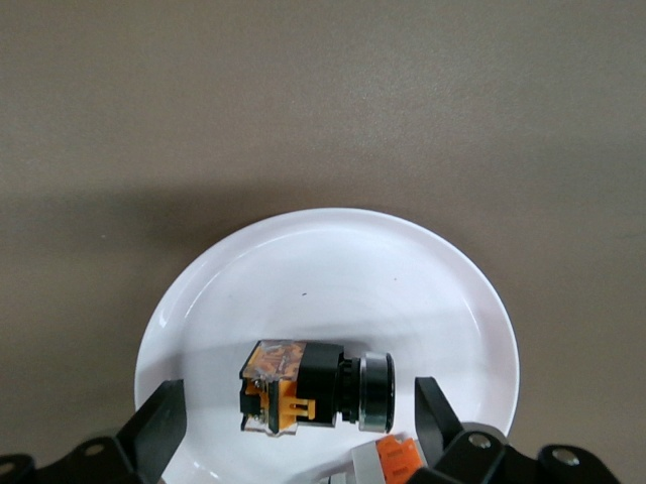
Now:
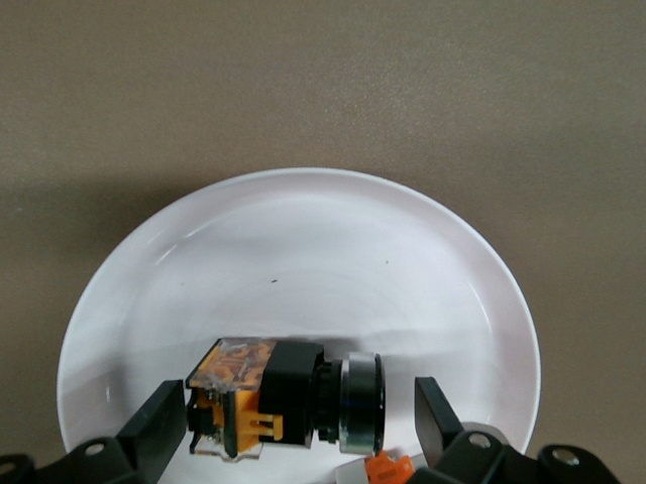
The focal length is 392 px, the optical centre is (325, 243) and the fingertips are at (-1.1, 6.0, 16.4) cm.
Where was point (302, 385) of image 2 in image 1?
[330, 377]
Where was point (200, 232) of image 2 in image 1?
[245, 256]
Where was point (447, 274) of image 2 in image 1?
[444, 290]
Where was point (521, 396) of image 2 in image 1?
[505, 390]
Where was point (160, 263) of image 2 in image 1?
[213, 281]
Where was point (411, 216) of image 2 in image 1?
[415, 243]
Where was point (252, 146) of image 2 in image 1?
[288, 186]
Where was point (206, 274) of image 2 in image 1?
[249, 289]
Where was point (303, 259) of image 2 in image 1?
[327, 277]
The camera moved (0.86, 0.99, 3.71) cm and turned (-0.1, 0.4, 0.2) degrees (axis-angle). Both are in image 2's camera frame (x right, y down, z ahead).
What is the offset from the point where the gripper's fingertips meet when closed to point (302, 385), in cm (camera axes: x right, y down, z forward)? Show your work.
Match in image 1: (330, 377)
Lens distortion: small
Corrected for the turn = (330, 377) rotated by (0.1, -0.4, -0.2) degrees = (328, 376)
Shift in x = 328 - 302 = 26 px
Pixels from centre = 328 - 325 = 3 px
Depth = (focal length × move right - pixels from centre × move ahead) / shift = (392 × 0.86 - 3 × 3.71) / 26 = (337.12 - 11.13) / 26 = 325.99 / 26 = 12.5 cm
Right of the camera = (x - centre x) × depth / focal length = (302 - 325) × 12.5 / 392 = -0.7 cm
Down from the camera = (y - centre y) × depth / focal length = (385 - 243) × 12.5 / 392 = 4.5 cm
From the fingertips = (right, down, depth) - fingertips = (-0.7, 4.5, 12.5) - (-1.1, 6.0, 16.4) = (0.4, -1.5, -3.9) cm
Between the fingers? no
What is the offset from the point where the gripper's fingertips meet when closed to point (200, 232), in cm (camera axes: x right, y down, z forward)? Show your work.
Match in image 1: (245, 256)
Lens distortion: small
Corrected for the turn = (245, 256) rotated by (0.1, -0.4, -0.2) degrees = (242, 256)
Shift in x = 242 - 200 = 42 px
Pixels from centre = 242 - 325 = -83 px
Depth = (focal length × move right - pixels from centre × move ahead) / shift = (392 × 0.86 - (-83) × 3.71) / 42 = (337.12 - (-307.93)) / 42 = 645.05 / 42 = 15.4 cm
Right of the camera = (x - centre x) × depth / focal length = (200 - 325) × 15.4 / 392 = -4.9 cm
Down from the camera = (y - centre y) × depth / focal length = (232 - 243) × 15.4 / 392 = -0.4 cm
From the fingertips = (right, down, depth) - fingertips = (-4.9, -0.4, 15.4) - (-1.1, 6.0, 16.4) = (-3.8, -6.4, -1.0) cm
Between the fingers? no
